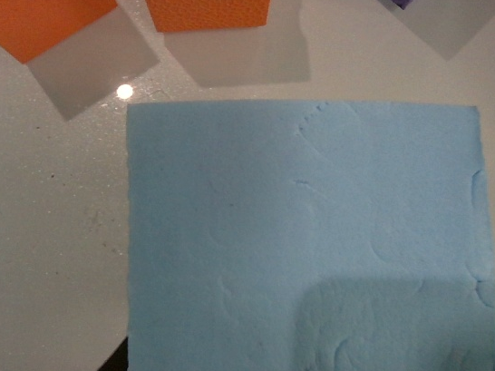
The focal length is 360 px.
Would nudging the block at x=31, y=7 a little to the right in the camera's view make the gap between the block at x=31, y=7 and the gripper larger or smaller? smaller
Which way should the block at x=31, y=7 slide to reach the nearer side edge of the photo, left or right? left
